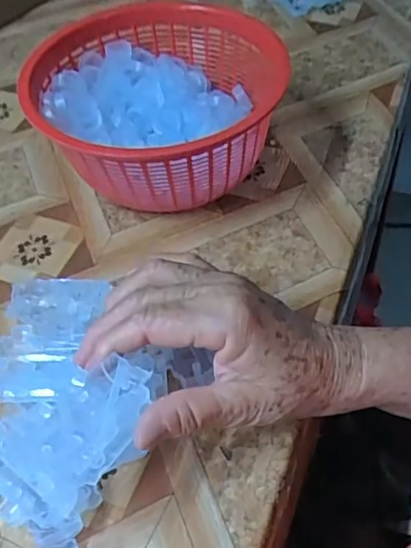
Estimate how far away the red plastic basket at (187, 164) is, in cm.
44.3
